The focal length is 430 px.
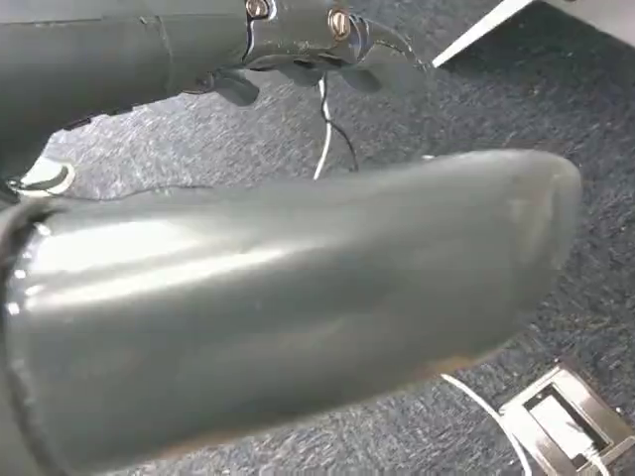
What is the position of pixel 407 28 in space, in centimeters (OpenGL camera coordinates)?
(21.6, 50.5, -103.6)

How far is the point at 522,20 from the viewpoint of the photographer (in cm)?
95.3

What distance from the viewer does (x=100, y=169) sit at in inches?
41.75

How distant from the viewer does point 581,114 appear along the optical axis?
31.26 inches

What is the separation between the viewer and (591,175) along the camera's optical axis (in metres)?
0.729

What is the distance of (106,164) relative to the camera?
3.489 ft

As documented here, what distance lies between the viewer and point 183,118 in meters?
1.080

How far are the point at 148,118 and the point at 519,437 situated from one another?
106.3 centimetres

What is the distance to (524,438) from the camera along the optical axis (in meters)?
0.564

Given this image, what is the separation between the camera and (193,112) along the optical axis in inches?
42.59

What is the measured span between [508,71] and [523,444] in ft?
2.334

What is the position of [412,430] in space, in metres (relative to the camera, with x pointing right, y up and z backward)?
(0.135, -0.275, -0.609)

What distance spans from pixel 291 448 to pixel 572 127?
0.739 metres

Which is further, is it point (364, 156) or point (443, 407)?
point (364, 156)

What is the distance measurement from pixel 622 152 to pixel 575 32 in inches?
12.86

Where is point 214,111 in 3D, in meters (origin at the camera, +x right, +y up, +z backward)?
(-0.254, 0.313, -1.064)

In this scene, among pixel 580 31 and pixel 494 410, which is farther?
pixel 580 31

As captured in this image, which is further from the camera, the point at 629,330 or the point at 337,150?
the point at 337,150

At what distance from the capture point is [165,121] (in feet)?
3.578

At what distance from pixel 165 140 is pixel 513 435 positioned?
3.105 ft

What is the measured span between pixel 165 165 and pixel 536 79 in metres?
0.824
